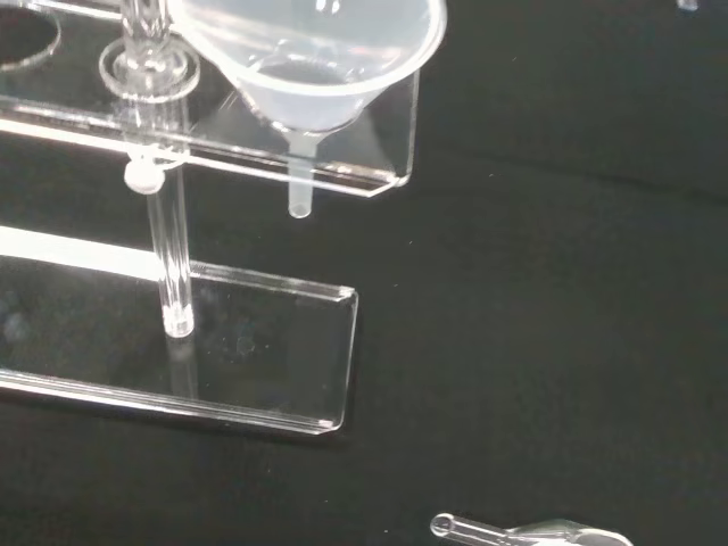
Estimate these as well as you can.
<question>Give me the direct distance from the spoon at <535, 530> to the funnel at <308, 51>. Round it.</question>
<answer>The Euclidean distance from the spoon at <535, 530> to the funnel at <308, 51> measures 10 inches.</answer>
<question>Give me the direct distance from point <559, 490> to the stand at <382, 147>. Round it.</question>
<answer>The Euclidean distance from point <559, 490> to the stand at <382, 147> measures 9 inches.</answer>
<question>Give me the direct distance from point <702, 48> to point <331, 142>. Round it.</question>
<answer>The Euclidean distance from point <702, 48> to point <331, 142> measures 23 inches.</answer>
<question>Give me the direct distance from point <135, 281> to point <636, 365>. Round it.</question>
<answer>The Euclidean distance from point <135, 281> to point <636, 365> measures 12 inches.</answer>
<question>Give me the direct distance from point <613, 160> to point <91, 116>. Round it.</question>
<answer>The Euclidean distance from point <613, 160> to point <91, 116> measures 17 inches.</answer>
